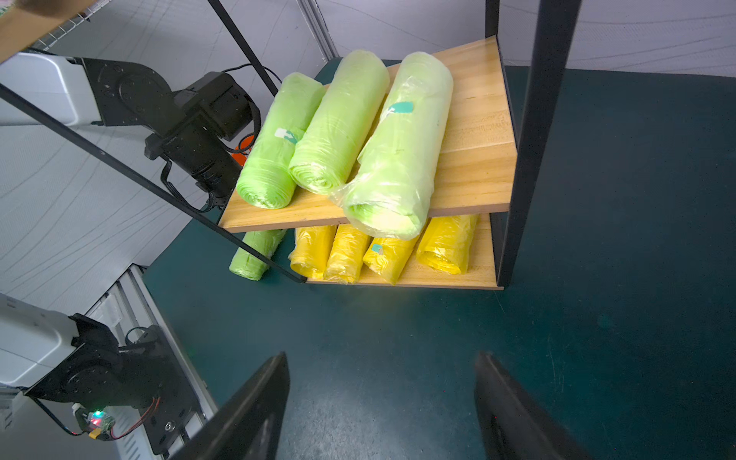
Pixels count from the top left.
> Should you shift left or right to be lined up with the yellow roll located at (351, 240)? Reply in plain English.
That's left.
> How far should you strafe to line up with the lime green roll located at (384, 198) (centimetres)? Reply in plain English.
Just about 0.7 cm right.
> What's the remaining forward stroke to the yellow roll located at (351, 240) (centimetres)? Reply in plain English.
Looks like 25.3 cm.
